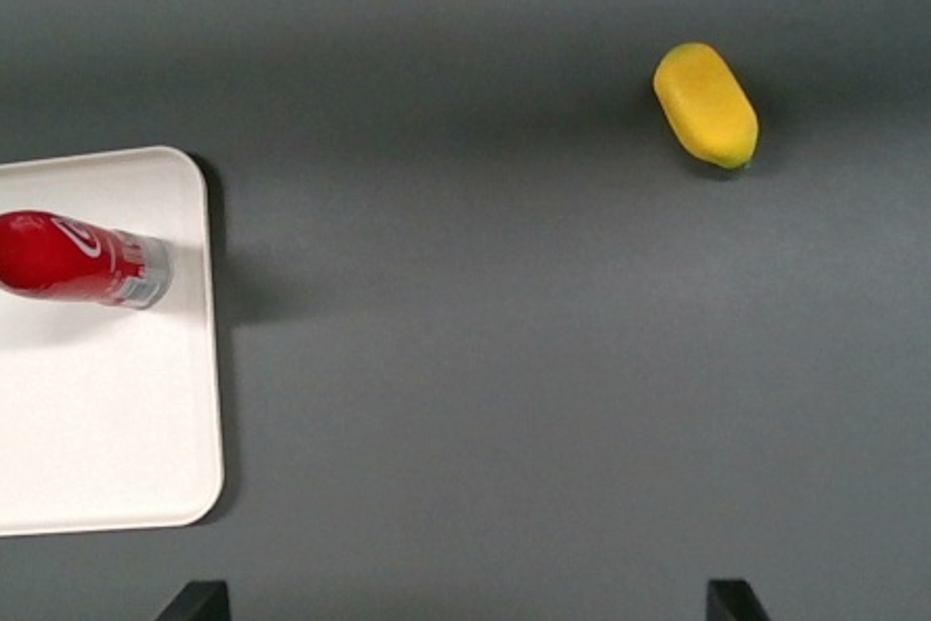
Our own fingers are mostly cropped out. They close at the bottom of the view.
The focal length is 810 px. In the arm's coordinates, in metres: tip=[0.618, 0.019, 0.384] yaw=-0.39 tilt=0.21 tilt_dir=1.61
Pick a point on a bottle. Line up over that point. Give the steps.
Bottle: pixel (36, 254)
Where the gripper would land: (555, 432)
Error right in the picture ≈ -0.283 m
Error up in the picture ≈ 0.113 m
Picture right, in the arm's axes = (cos(yaw), sin(yaw)) = (cos(-0.39), sin(-0.39)) = (0.925, -0.380)
Picture up, in the arm's axes = (-sin(yaw), cos(yaw)) = (0.380, 0.925)
Move = error right · picture right + error up · picture up = -0.283 · (0.925, -0.380) + 0.113 · (0.380, 0.925) = (-0.219, 0.212) m
Goal = tip + move = (0.618, 0.019) + (-0.219, 0.212) = (0.399, 0.231) m
Length of the move = √((-0.219)² + 0.212²) = 0.305 m
Lined up before moving (within 0.02 m)? 0.305 ≥ 0.02, so no
